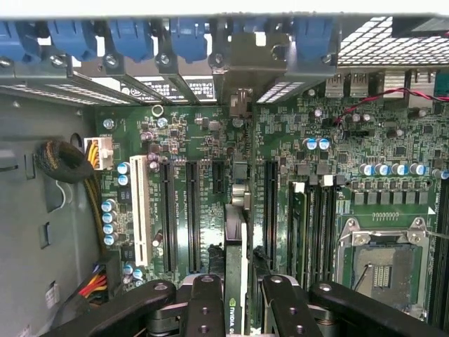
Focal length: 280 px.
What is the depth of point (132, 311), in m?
0.086
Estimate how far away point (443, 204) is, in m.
0.222
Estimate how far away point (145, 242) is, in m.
0.214
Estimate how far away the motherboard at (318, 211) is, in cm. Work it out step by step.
Actual size ≈ 27.2 cm
Opposite edges: (105, 224), (439, 204)
Size in pixels = √((439 − 105)² + (224 − 204)²) = 335 px
Distance from the camera = focal length × actual size / size in pixels = 280 × 27.2 / 335 = 22.7 cm
